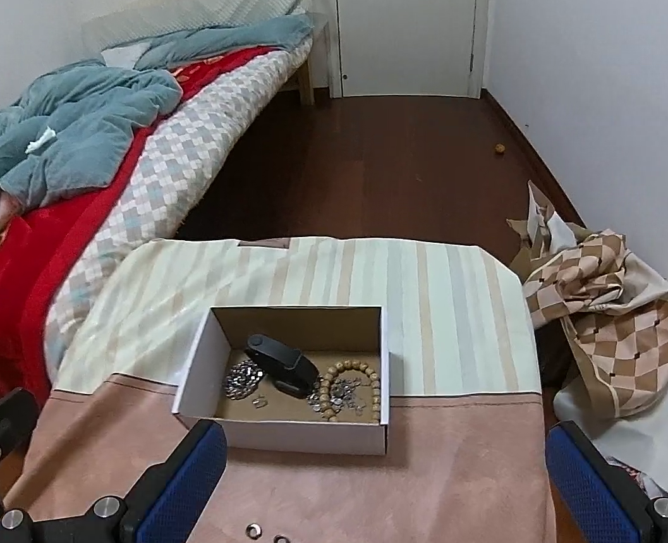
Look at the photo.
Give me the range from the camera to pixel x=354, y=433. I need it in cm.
28.6 cm.

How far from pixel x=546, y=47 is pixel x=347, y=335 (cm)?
151.1 cm.

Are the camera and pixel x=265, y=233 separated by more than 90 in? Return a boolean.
False

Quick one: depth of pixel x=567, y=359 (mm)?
726 mm.

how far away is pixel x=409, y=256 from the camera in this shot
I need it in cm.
50.1 cm.

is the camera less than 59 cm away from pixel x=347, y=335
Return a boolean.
True

